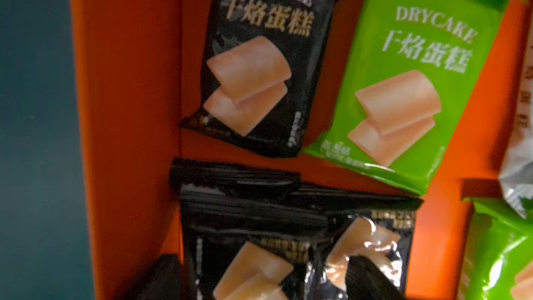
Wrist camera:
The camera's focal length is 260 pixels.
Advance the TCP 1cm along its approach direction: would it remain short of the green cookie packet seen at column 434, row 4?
yes
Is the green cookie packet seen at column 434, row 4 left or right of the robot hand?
right
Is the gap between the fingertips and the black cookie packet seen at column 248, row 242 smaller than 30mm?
yes
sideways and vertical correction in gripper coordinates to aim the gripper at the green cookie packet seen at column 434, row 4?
right by 5.4cm, up by 8.4cm
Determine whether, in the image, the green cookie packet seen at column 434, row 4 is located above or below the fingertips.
above
